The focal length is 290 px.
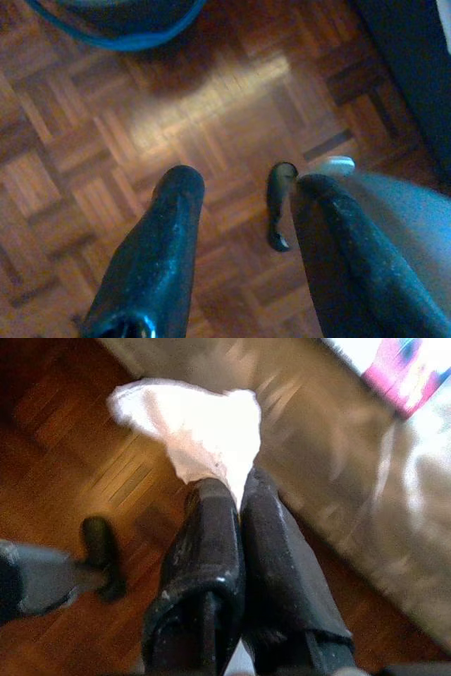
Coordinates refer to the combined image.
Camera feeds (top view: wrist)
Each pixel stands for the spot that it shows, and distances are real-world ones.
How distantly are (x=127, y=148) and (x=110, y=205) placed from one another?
0.423 feet

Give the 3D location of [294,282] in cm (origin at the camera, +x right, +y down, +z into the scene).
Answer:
(14.9, 24.6, 62.7)

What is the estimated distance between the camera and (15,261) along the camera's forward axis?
0.625 metres

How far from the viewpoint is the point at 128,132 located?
2.007 feet

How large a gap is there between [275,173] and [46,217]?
0.504 m

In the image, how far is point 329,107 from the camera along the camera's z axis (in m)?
0.604

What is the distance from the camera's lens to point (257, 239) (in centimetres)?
62.5

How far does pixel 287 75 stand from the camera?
60.0 cm

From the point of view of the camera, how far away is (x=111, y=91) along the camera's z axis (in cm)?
60.5

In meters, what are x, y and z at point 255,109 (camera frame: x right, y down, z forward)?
(0.061, -0.129, 0.607)

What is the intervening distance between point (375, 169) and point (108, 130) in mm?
578

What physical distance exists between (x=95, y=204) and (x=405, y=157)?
2.220 feet

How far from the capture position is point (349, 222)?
0.216 ft

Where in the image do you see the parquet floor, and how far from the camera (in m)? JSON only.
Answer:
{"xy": [226, 140], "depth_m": 0.611}

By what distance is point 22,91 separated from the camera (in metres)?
0.608

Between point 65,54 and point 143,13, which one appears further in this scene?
point 65,54

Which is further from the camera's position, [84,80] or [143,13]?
[84,80]
